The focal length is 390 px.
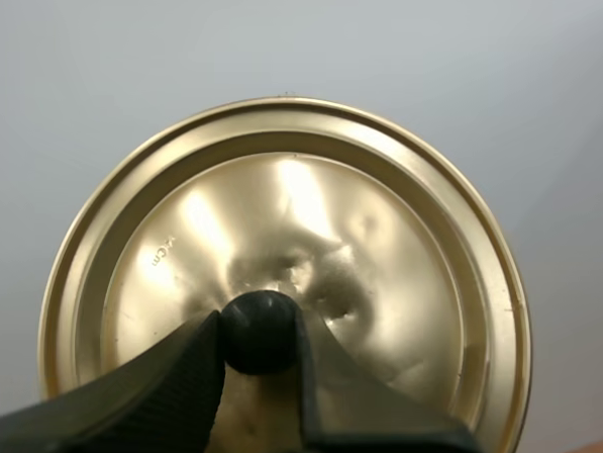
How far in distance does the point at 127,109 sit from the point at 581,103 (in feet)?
1.881

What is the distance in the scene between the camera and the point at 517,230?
52.7cm

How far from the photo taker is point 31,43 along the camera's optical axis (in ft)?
1.414

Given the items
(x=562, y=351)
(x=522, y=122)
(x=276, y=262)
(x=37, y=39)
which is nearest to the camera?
(x=276, y=262)

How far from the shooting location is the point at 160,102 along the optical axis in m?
0.456

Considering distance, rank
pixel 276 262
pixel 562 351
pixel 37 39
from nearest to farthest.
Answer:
pixel 276 262 < pixel 37 39 < pixel 562 351

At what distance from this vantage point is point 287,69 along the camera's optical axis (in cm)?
46.6

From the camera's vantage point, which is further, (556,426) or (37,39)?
(556,426)

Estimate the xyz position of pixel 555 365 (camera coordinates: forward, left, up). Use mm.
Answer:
(569, -372, -204)

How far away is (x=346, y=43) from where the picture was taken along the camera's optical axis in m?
0.471

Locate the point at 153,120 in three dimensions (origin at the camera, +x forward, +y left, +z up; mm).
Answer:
(457, 173, 123)

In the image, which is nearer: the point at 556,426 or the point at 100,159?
the point at 100,159

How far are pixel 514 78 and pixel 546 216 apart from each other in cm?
18.9

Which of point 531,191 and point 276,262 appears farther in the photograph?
point 531,191

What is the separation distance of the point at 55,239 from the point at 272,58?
33.1 cm

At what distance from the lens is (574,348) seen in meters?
0.569

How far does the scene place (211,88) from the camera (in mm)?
460

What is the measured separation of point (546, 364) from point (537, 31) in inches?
18.02

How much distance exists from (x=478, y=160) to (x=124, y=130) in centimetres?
43.7

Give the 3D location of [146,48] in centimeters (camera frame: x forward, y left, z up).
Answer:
(44.8, 17.7, 20.4)

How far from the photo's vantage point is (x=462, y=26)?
483 mm

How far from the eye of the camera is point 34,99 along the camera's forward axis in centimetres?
43.8

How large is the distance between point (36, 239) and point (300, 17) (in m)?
0.402
